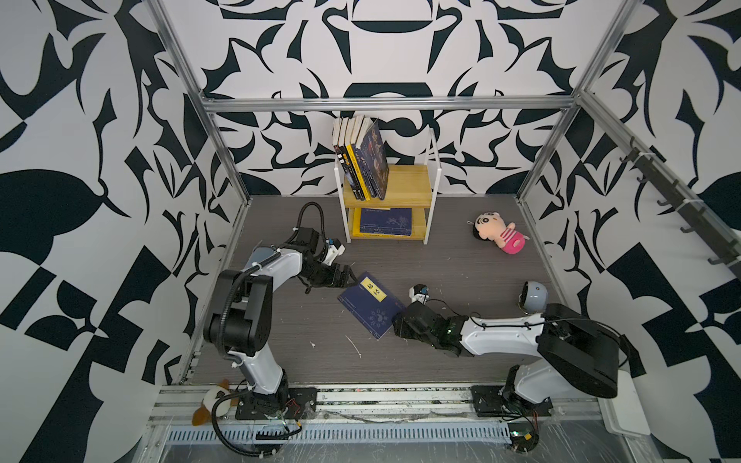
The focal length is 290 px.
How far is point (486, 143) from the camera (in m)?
1.11
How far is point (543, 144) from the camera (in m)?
1.10
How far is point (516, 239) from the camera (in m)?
1.02
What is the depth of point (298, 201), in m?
1.26
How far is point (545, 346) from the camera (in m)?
0.45
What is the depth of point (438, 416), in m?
0.74
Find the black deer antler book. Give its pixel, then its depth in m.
(353, 174), 0.859 m
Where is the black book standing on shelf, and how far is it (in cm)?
(338, 149), 79.8 cm
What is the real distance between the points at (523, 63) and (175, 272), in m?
1.20
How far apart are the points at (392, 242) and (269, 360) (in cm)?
59.5
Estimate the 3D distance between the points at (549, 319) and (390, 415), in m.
0.48
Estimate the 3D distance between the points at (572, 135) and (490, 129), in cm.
27.8
